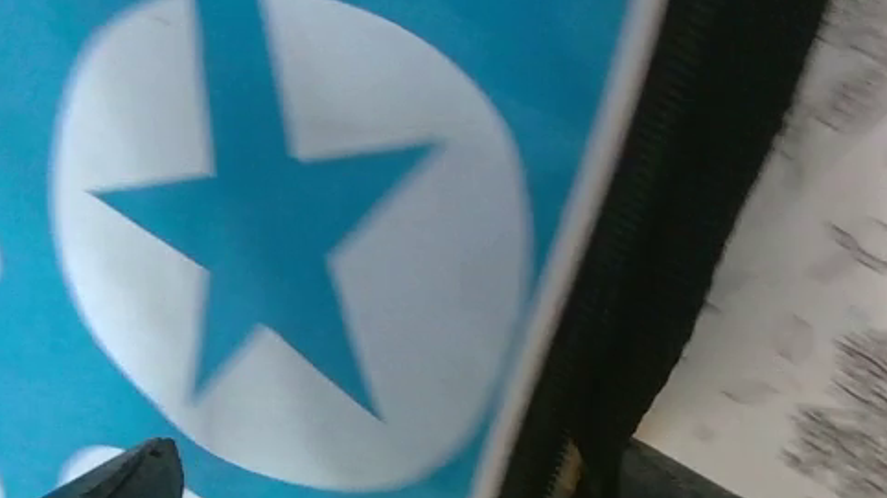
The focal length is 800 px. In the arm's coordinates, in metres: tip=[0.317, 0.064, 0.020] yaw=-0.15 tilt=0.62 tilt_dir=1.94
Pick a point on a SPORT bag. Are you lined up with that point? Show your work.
SPORT bag: at (216, 221)
Going straight down, the gripper lands at: (389, 455)
Offset right in the picture ≈ -0.038 m
Offset up in the picture ≈ 0.041 m
Picture right, in the arm's axes = (cos(yaw), sin(yaw)) = (cos(-0.15), sin(-0.15)) = (0.989, -0.149)
Picture up, in the arm's axes = (-sin(yaw), cos(yaw)) = (0.149, 0.989)
Move = offset right × picture right + offset up × picture up = -0.038 × (0.989, -0.149) + 0.041 × (0.149, 0.989) = (-0.031, 0.046) m
Goal = tip + move = (0.317, 0.064) + (-0.031, 0.046) = (0.286, 0.110) m
Distance to move = √((-0.031)² + 0.046²) = 0.055 m
Lined up (within 0.02 m)? 0.055 ≥ 0.02, so no
